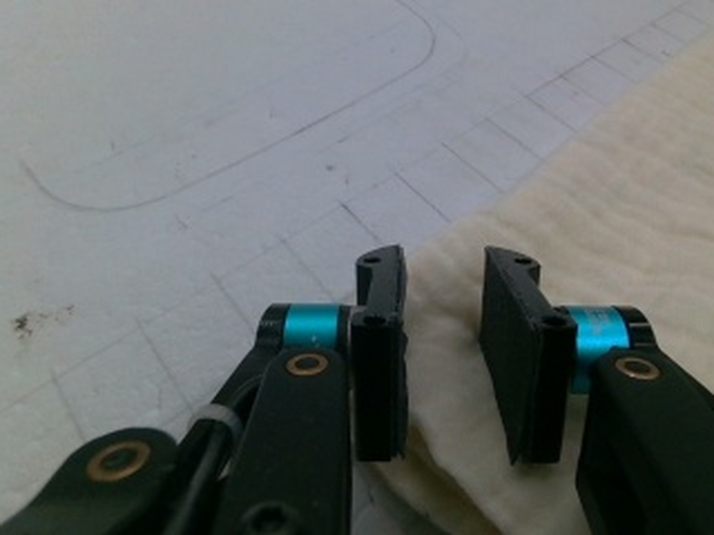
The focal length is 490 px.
Question: How far from the camera would you say the spot at pixel (132,411) is?
Answer: 10.8 centimeters

Question: How far from the camera would you say the spot at pixel (79,409) is?
Answer: 10.9 centimeters

Question: How far from the camera would you say the spot at pixel (163,157) is?
Answer: 15.0 centimeters

Question: How far from the camera would you say the spot at pixel (494,268) is?
Answer: 9.1 centimeters

Question: How far from the camera would you say the spot at pixel (683,342) is?
Answer: 9.5 centimeters

Question: How far from the camera would you say the spot at pixel (418,279) is?
Answer: 10.6 centimeters

